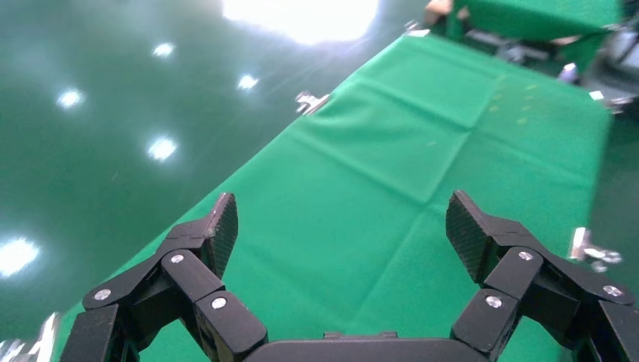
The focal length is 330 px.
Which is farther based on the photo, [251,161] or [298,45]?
[298,45]

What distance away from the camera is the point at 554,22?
48.26 inches

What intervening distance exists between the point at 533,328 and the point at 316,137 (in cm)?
49.3

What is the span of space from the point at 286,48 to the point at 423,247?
23.42 inches

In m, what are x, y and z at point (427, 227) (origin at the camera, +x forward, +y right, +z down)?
(0.582, 0.190, 0.075)

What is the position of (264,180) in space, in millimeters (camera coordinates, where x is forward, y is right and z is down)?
(592, -100, -8)

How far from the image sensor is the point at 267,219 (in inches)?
21.61

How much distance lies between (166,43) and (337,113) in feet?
1.468

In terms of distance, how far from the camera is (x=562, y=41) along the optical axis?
1.280 meters

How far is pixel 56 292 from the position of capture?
1.436ft

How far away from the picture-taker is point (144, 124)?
0.627m

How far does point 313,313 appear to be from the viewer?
0.470 m

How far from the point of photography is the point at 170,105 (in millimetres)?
665

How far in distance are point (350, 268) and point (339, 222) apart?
84 millimetres

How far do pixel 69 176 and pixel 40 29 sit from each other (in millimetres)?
449

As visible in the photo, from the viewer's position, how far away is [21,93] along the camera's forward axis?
0.624m

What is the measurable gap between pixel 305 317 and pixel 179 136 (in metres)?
0.404

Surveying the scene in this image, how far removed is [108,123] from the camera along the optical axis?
2.020ft

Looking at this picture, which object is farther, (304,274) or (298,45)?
(298,45)

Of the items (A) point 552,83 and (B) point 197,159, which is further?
(A) point 552,83

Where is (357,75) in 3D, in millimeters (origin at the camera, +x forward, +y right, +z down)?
(811, 92, -271)
